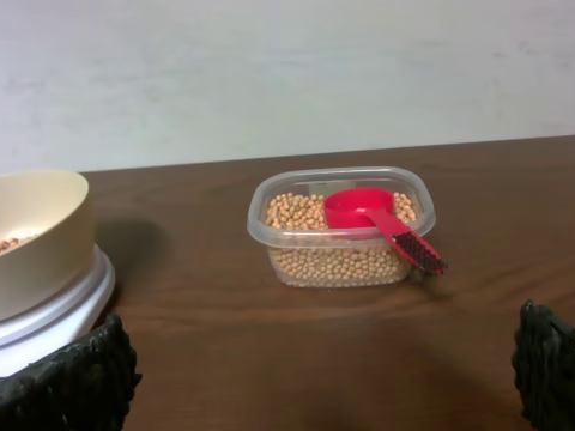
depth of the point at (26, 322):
12.1 inches
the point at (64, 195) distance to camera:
15.0 inches
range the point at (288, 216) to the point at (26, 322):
8.7 inches
